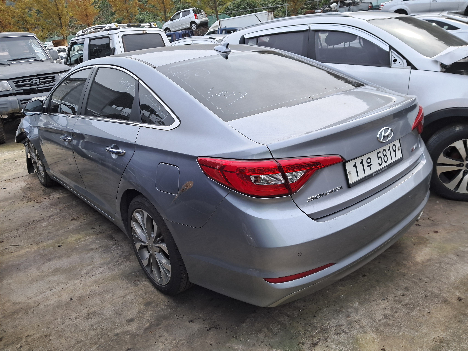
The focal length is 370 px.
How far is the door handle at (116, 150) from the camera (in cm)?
218.3
